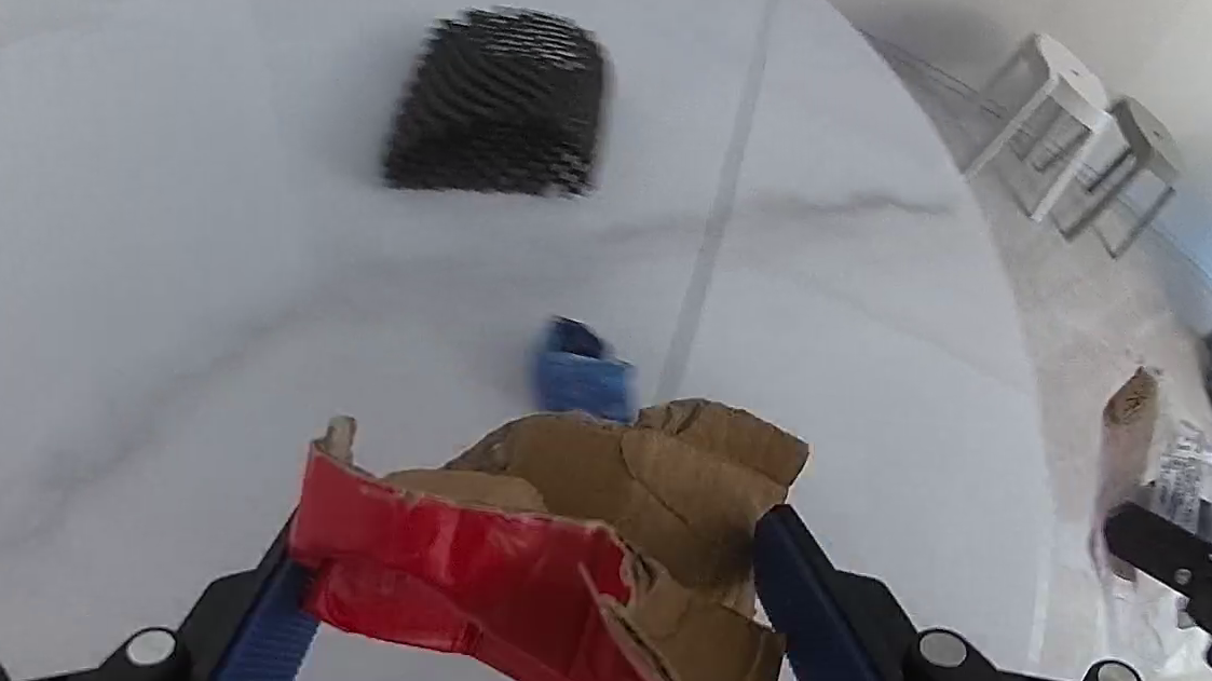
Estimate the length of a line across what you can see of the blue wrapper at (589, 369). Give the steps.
True size ≈ 4.4 cm
Endpoints: (533, 361), (634, 376)
Size in the image = √((634 − 533)² + (376 − 361)²) = 102 px
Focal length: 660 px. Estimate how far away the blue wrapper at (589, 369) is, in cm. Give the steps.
Distance from the camera = focal length × true size ÷ size in the image = 660 × 4.4 ÷ 102 = 28.5 cm
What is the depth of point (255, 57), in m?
0.367
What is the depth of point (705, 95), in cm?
39.7
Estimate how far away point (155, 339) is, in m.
0.274
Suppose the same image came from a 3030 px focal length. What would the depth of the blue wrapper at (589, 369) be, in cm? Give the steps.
Distance from the camera = focal length × true size ÷ size in the image = 3030 × 4.4 ÷ 102 = 130.7 cm
